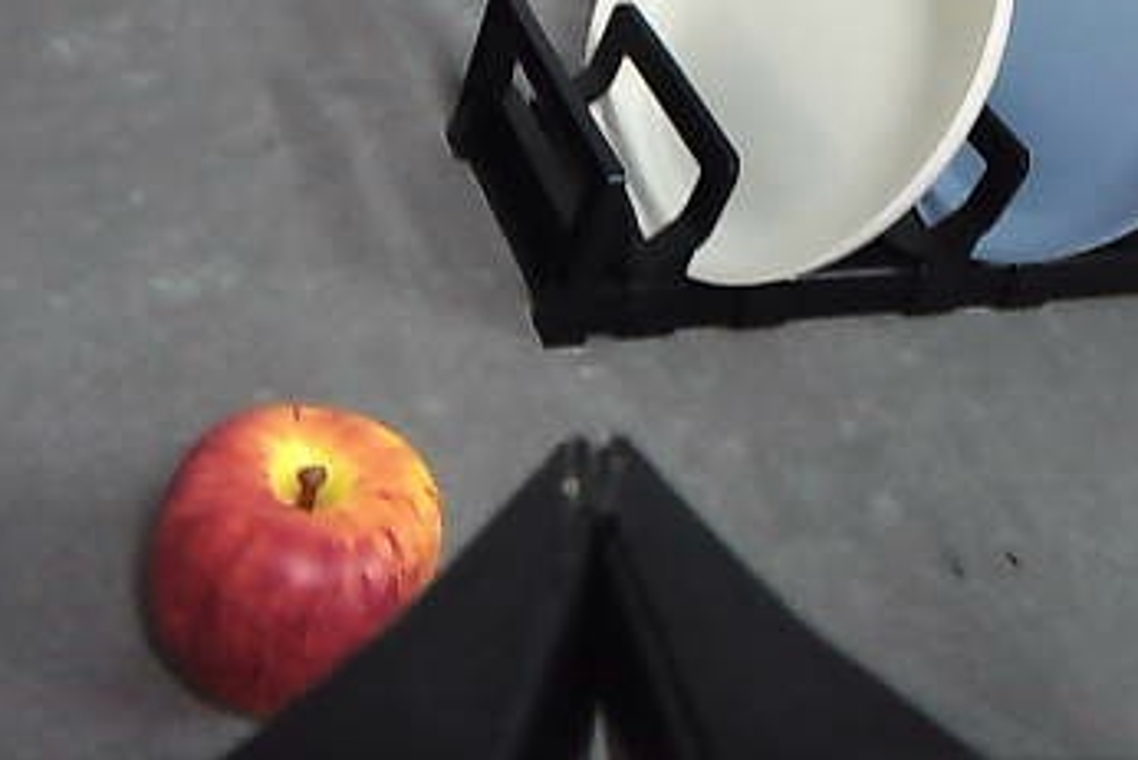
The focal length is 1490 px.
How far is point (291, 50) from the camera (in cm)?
61.9
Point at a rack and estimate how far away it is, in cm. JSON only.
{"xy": [527, 136], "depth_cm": 55.4}
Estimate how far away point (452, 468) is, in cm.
47.0
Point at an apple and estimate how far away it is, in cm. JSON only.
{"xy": [300, 521], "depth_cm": 36.0}
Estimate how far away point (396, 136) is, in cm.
59.5
